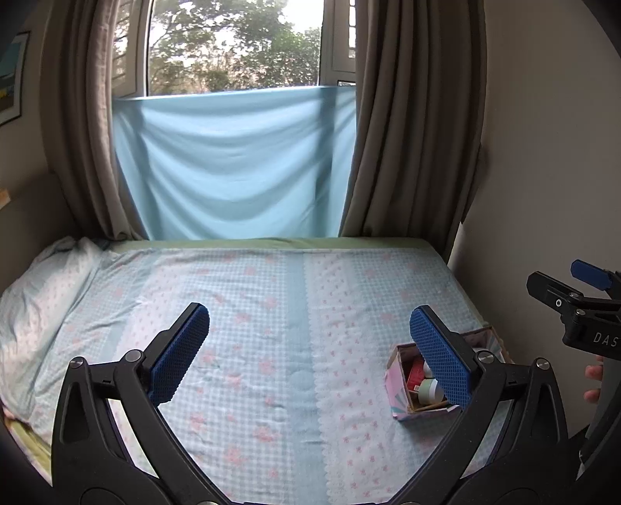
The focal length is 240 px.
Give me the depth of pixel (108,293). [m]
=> about 0.654 meters
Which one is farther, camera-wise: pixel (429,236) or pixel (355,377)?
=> pixel (429,236)
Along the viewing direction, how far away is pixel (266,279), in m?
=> about 0.799 meters
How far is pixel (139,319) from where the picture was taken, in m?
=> about 0.598 meters
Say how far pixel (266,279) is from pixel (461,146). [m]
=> about 0.944 meters
